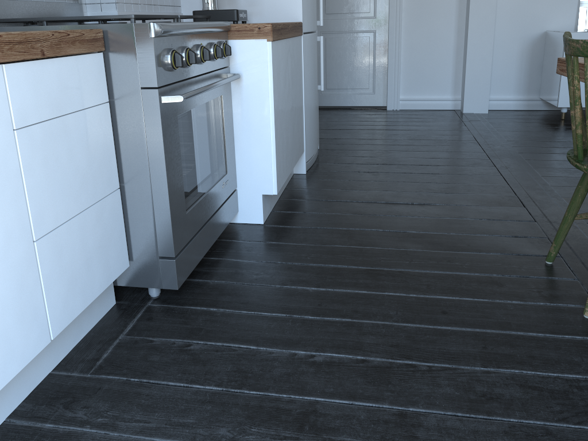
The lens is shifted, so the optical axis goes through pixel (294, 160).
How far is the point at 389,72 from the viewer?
4.95 m

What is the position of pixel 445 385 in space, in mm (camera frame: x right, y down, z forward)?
(379, 561, 1261)

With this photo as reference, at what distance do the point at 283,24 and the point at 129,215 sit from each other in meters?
1.14

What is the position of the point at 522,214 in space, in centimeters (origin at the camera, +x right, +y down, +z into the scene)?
(105, 25, 232)

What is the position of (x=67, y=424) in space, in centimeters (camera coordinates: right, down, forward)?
(-52, 61, 117)

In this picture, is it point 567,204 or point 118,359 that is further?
point 567,204

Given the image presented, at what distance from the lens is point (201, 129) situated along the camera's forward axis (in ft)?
5.97

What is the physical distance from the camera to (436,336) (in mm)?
1455

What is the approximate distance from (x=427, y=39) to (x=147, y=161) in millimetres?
3906

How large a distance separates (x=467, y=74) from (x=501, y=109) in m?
0.54

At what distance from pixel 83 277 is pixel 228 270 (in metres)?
0.61

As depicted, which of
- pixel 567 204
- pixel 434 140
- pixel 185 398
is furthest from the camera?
pixel 434 140

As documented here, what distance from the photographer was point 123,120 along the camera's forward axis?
1504 mm

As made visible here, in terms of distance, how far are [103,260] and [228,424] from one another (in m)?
0.60

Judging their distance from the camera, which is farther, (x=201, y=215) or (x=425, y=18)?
(x=425, y=18)

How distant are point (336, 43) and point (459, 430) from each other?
14.1ft

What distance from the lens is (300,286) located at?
1745 millimetres

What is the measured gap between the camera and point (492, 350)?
4.54 feet

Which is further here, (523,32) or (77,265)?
(523,32)

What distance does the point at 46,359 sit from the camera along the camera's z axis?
1.33 m

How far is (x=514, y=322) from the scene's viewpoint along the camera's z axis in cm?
151

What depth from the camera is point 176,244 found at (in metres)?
1.61

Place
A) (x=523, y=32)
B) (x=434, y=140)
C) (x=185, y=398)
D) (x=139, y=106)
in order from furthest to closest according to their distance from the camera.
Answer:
(x=523, y=32) > (x=434, y=140) > (x=139, y=106) > (x=185, y=398)
